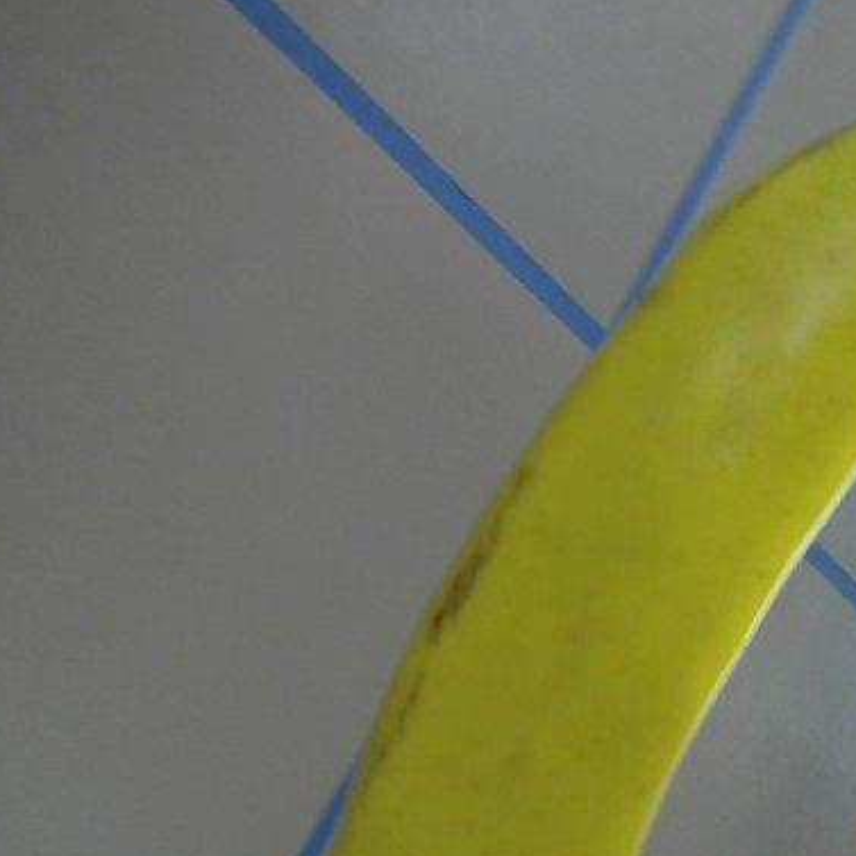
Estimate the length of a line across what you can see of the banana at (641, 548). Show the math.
True size ≈ 3.0 cm
Opposite edges: (510, 477), (761, 614)
Size in the image = √((761 − 510)² + (614 − 477)²) = 286 px
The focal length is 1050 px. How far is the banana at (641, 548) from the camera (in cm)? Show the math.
Distance from the camera = focal length × true size / size in the image = 1050 × 3.0 / 286 = 11.0 cm
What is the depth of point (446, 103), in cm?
35.4
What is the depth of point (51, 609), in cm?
32.0
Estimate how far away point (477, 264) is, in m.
0.38
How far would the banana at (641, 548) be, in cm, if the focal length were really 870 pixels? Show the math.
Distance from the camera = focal length × true size / size in the image = 870 × 3.0 / 286 = 9.1 cm
